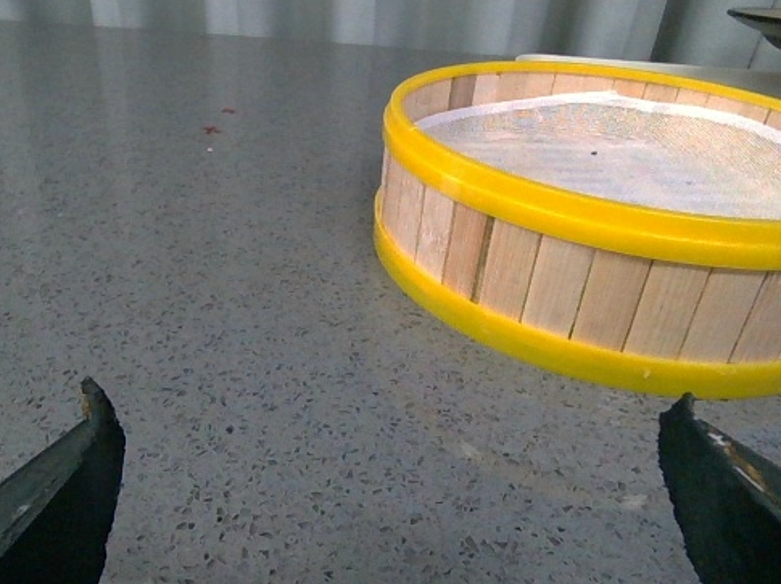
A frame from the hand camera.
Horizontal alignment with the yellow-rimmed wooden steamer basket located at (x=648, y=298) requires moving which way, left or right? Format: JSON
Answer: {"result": "right"}
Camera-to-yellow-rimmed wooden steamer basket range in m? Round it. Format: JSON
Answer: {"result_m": 0.21}
